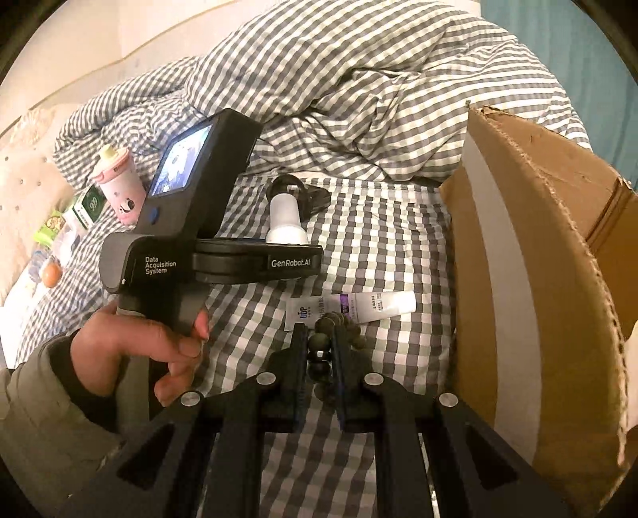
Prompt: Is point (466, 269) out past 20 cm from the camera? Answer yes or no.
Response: No

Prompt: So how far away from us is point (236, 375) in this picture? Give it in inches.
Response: 7.1 in

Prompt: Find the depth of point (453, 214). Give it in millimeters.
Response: 202 mm

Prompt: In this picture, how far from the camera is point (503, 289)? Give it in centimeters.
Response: 9.3 cm

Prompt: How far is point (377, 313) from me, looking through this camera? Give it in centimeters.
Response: 19.9 cm

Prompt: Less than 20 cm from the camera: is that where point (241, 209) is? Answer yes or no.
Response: No

